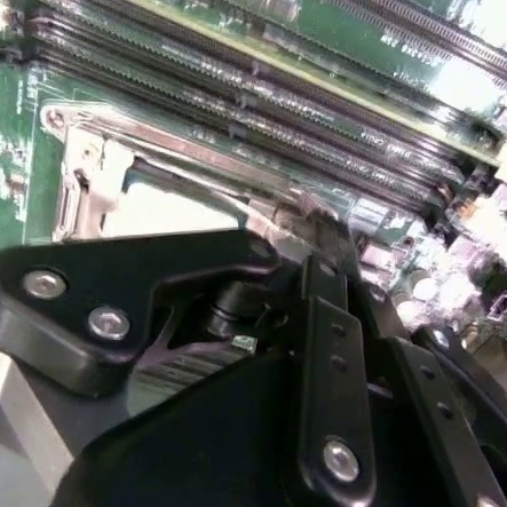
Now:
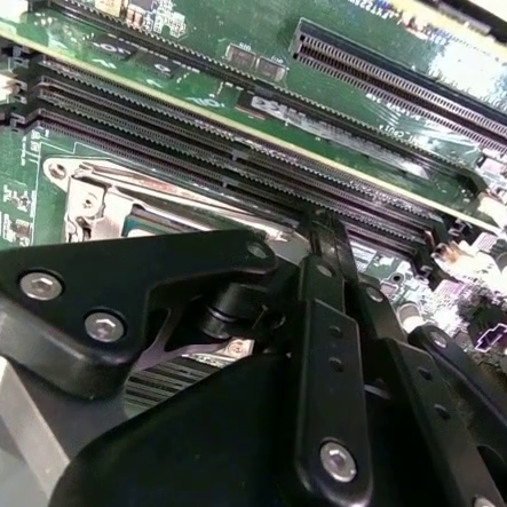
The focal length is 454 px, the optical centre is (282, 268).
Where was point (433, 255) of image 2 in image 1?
[447, 212]
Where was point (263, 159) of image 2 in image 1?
[272, 108]
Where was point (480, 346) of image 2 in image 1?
[492, 313]
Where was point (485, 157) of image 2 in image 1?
[503, 108]
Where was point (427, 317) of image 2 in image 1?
[438, 284]
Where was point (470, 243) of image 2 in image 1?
[489, 195]
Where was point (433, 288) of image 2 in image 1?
[447, 246]
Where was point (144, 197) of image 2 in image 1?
[146, 149]
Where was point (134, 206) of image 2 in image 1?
[135, 159]
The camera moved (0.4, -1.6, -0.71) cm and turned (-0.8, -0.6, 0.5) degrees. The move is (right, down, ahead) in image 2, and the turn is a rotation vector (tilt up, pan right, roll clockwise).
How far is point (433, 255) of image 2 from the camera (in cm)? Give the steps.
Match in image 1: (447, 212)
Lens distortion: small
With the camera's turn undone = (447, 212) rotated by (0.8, 0.6, -0.5) degrees = (452, 204)
Disparity in y = 204 - 255 = -51 px
Pixels from centre = 204 - 268 = -64 px
Depth = (focal length * move down - pixels from centre * move ahead) / disparity = (454 * (-1.6) - (-64) * (-0.71)) / (-51) = (-726.4 - 45.44) / (-51) = -771.84 / (-51) = 15.1 cm
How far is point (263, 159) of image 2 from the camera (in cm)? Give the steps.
Match in image 1: (272, 108)
Lens distortion: small
With the camera's turn undone = (272, 108) rotated by (0.8, 0.6, -0.5) degrees = (275, 101)
Disparity in y = 101 - 159 = -58 px
Pixels from centre = 101 - 268 = -167 px
Depth = (focal length * move down - pixels from centre * move ahead) / disparity = (454 * (-1.6) - (-167) * (-0.71)) / (-58) = (-726.4 - 118.57) / (-58) = -844.97 / (-58) = 14.6 cm
